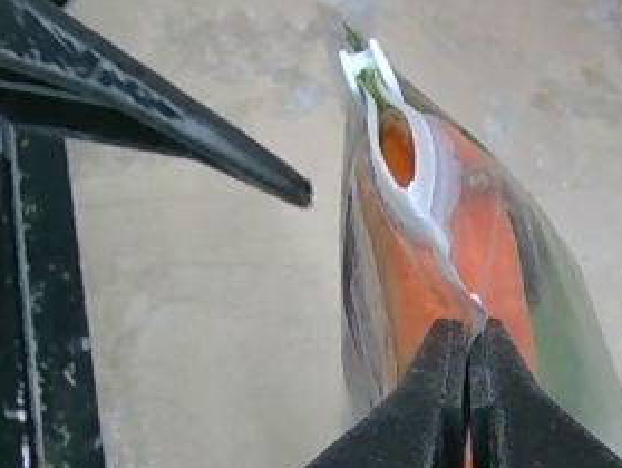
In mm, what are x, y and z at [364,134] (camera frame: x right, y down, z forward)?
(11, -19, 169)

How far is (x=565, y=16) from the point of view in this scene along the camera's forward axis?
0.56 metres

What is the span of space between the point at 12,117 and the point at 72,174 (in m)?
0.37

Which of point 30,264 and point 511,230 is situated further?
point 30,264

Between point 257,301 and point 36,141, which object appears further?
point 36,141

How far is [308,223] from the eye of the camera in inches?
20.65

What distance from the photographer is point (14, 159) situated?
0.58 meters

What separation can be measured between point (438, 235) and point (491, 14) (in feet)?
1.49

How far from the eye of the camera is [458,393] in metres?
0.11

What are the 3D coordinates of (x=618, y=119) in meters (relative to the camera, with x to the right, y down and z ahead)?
(0.190, -0.072, 0.521)

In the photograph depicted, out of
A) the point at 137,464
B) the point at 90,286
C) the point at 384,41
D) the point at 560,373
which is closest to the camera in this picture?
the point at 560,373

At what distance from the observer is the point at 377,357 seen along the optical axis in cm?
18.0

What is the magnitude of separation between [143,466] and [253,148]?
34.6cm

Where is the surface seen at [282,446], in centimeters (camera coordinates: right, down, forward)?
(-1.4, 11.2, 46.8)

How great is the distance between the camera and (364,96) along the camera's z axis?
0.17 metres

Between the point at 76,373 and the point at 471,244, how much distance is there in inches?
15.49

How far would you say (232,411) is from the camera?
0.48 metres

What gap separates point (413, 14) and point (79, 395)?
31.3 cm

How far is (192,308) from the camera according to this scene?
513 mm

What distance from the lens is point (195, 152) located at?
17.1 cm

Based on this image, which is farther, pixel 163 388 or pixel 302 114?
pixel 302 114

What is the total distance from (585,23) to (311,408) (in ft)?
1.00

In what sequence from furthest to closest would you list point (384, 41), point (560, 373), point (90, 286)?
point (384, 41)
point (90, 286)
point (560, 373)
